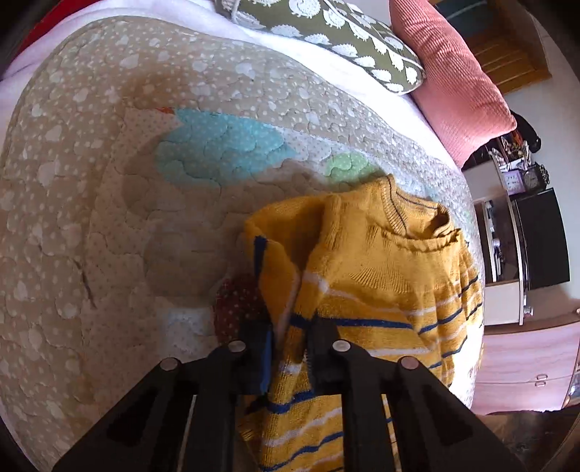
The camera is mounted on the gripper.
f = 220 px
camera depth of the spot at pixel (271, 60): 0.148 meters
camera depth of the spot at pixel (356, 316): 0.129 meters
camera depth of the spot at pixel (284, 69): 0.155 meters
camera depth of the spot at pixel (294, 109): 0.155 meters
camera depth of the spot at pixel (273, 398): 0.082 meters
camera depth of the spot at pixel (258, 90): 0.138 meters
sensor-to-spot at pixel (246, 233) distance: 0.114 meters
